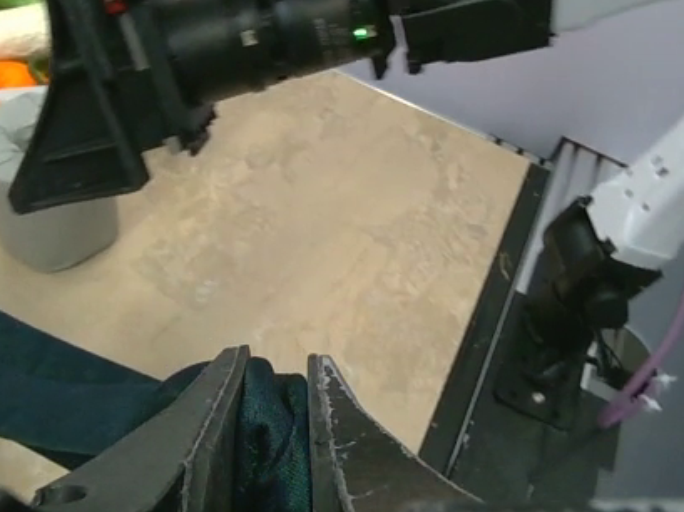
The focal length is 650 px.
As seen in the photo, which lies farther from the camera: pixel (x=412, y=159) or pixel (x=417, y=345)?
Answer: pixel (x=412, y=159)
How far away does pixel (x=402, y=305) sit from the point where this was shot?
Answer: 62.1cm
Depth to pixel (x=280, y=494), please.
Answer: 11.3cm
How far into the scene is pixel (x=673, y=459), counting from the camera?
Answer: 57.2cm
